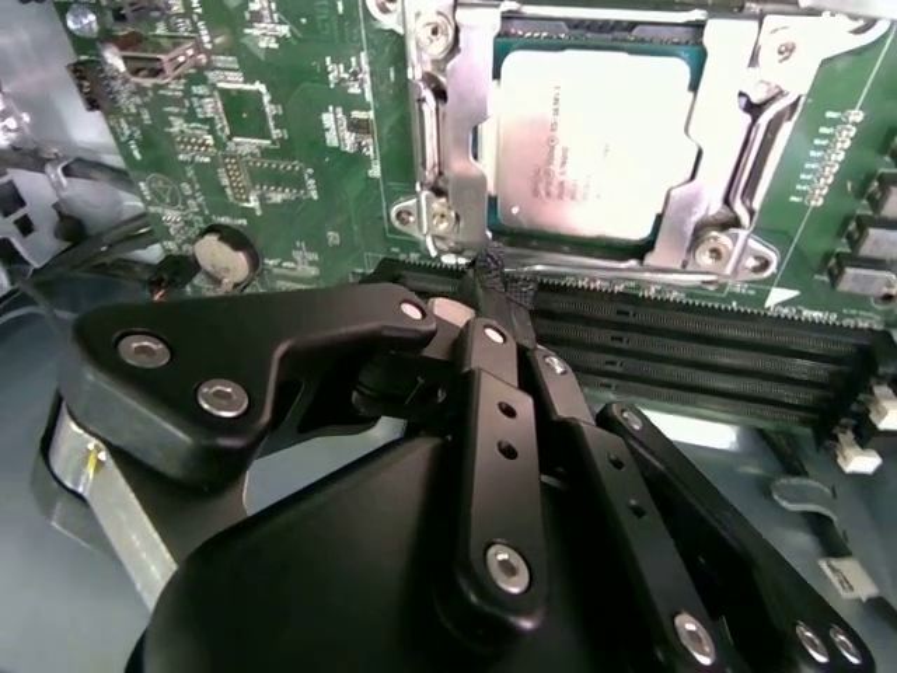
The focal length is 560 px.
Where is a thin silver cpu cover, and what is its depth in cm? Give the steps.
Location: (593, 153)
Endpoints: (498, 143), (697, 147)
Size in the image = √((697 − 498)² + (147 − 143)²) = 199 px
Real size ≈ 4.4 cm
Distance from the camera = focal length × real size ÷ size in the image = 560 × 4.4 ÷ 199 = 12.4 cm
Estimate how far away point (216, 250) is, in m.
0.184
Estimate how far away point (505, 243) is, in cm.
15.8
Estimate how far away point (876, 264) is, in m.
0.127
